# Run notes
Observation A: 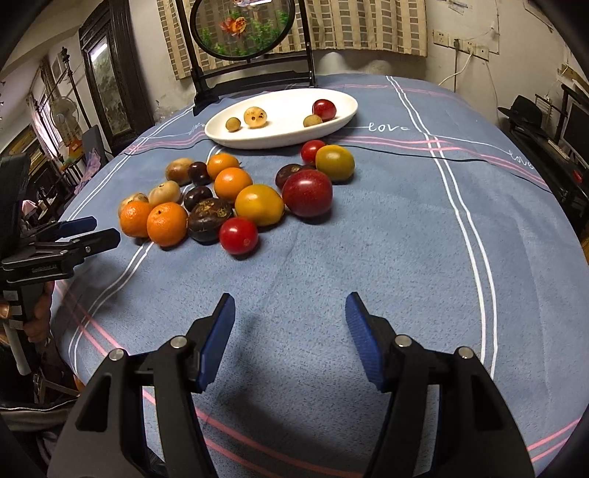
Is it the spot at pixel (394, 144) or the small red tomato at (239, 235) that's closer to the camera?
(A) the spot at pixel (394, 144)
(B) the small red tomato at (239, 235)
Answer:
B
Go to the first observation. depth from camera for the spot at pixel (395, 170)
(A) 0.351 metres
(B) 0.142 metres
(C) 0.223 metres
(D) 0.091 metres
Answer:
C
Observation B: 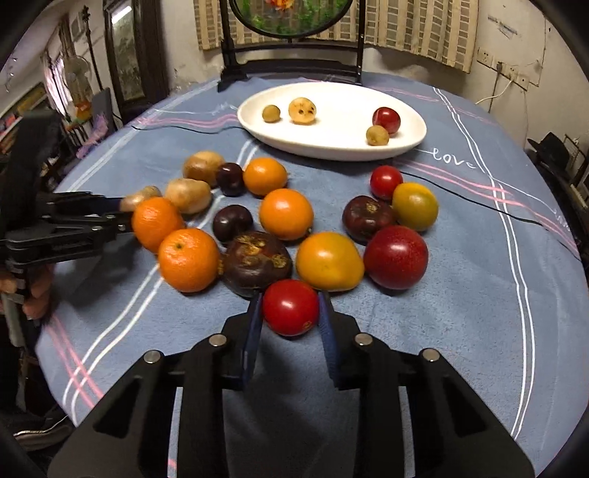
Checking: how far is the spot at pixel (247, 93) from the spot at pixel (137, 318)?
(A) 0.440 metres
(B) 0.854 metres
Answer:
A
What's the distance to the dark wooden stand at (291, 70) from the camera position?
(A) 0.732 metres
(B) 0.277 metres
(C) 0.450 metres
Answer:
C
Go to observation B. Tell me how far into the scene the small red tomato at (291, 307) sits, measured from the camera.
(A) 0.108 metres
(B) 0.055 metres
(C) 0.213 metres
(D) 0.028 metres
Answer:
A
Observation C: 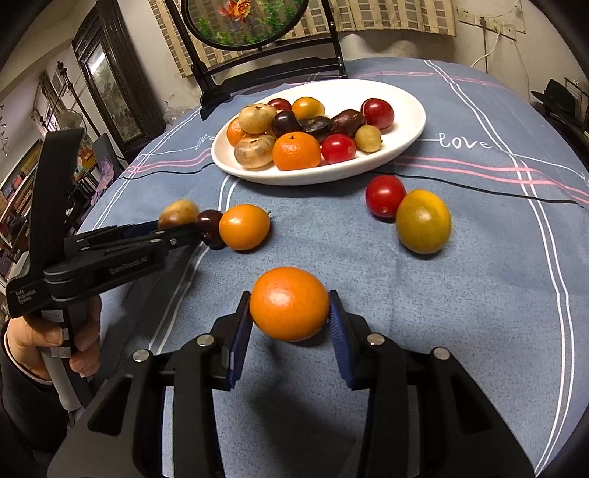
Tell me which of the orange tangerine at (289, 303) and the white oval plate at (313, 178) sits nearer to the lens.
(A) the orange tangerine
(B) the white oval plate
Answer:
A
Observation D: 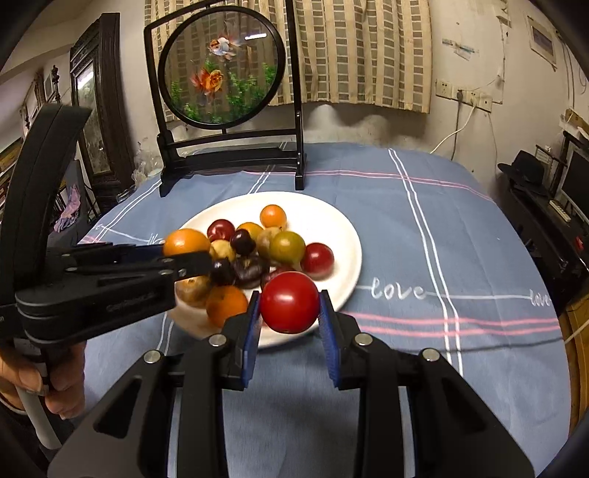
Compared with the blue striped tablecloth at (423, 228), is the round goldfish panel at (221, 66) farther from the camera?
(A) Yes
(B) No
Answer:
A
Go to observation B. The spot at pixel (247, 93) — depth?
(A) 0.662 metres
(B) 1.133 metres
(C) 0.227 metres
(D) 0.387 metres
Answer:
D
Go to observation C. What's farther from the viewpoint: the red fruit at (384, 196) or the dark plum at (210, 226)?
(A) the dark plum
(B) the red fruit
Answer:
A
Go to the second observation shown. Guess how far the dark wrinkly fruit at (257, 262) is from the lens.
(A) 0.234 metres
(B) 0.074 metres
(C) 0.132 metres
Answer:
C
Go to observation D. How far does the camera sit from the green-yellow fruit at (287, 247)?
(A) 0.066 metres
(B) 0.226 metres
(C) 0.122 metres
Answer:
B
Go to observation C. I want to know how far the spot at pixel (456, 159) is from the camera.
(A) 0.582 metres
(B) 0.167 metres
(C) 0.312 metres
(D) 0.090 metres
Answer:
B
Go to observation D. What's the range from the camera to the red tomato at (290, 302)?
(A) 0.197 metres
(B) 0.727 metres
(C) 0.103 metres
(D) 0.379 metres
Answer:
C
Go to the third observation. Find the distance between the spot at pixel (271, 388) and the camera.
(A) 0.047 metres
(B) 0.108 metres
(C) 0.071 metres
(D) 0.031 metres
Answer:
B
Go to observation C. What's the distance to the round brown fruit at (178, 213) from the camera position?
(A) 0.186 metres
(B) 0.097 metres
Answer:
A
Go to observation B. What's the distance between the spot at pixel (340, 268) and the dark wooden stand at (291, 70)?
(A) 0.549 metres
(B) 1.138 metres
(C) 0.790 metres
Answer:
A
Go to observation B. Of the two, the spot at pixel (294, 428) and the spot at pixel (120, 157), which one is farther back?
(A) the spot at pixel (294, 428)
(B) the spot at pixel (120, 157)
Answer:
B
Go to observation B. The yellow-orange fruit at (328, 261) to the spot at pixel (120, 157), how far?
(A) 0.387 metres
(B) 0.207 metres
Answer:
A
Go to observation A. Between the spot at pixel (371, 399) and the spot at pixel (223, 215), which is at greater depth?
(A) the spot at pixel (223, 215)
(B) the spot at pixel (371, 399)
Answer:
A
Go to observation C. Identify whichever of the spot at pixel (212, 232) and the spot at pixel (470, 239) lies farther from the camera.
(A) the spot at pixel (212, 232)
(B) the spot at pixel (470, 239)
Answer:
A
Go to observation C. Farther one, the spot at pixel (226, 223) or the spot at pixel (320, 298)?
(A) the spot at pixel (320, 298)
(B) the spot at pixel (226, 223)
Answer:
B
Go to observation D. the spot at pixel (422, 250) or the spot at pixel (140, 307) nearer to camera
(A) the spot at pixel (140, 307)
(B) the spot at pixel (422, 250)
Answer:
A
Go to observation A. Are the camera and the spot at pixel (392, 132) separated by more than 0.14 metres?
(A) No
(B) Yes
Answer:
B
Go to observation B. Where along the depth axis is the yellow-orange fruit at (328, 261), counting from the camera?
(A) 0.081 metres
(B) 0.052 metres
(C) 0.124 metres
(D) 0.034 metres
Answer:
C
